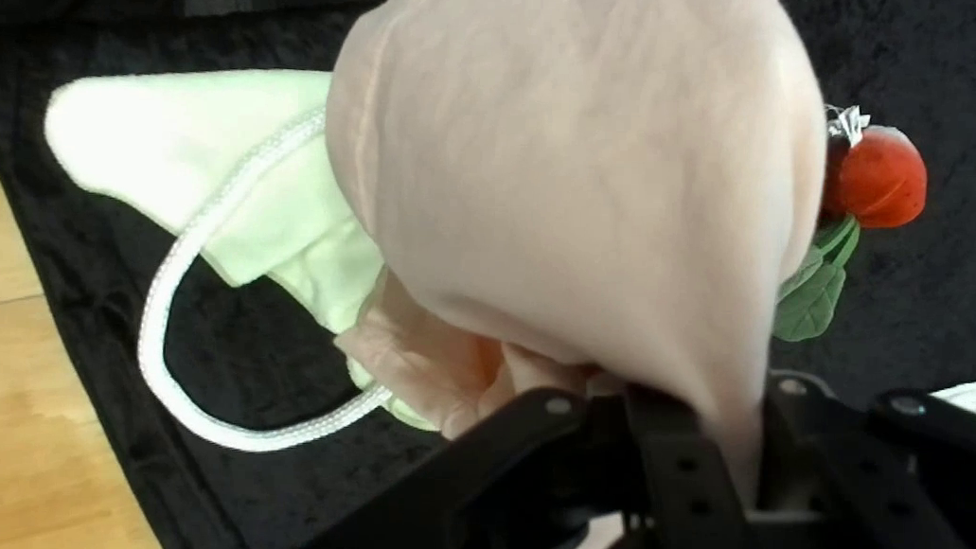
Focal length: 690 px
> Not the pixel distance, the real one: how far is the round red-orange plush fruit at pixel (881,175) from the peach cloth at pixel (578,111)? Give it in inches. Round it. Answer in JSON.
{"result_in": 17}
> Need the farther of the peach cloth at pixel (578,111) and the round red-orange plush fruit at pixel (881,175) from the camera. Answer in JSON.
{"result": "round red-orange plush fruit"}
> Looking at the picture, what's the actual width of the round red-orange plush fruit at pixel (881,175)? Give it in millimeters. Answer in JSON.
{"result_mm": 62}
